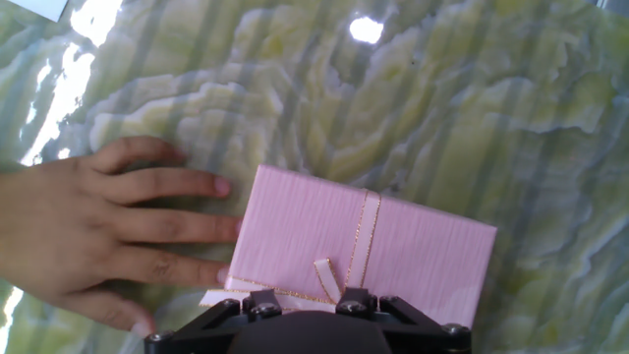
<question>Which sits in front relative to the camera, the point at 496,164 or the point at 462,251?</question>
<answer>The point at 462,251 is closer.</answer>
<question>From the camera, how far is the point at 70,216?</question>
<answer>Approximately 0.285 meters.</answer>
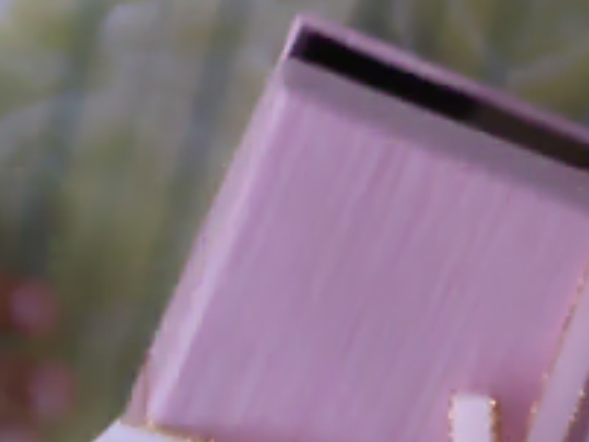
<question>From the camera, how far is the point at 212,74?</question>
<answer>Approximately 0.404 meters.</answer>
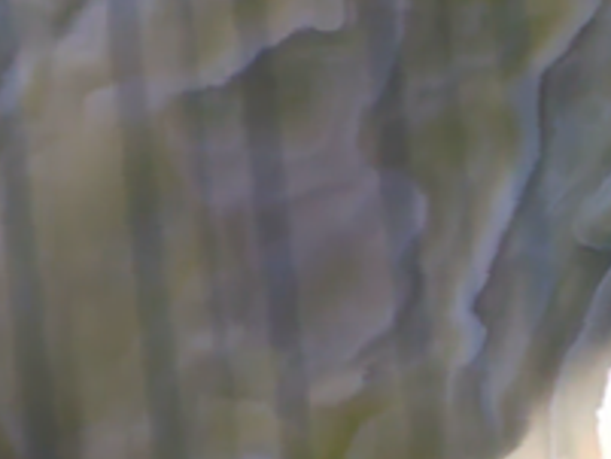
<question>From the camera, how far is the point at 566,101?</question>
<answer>Approximately 0.425 meters.</answer>
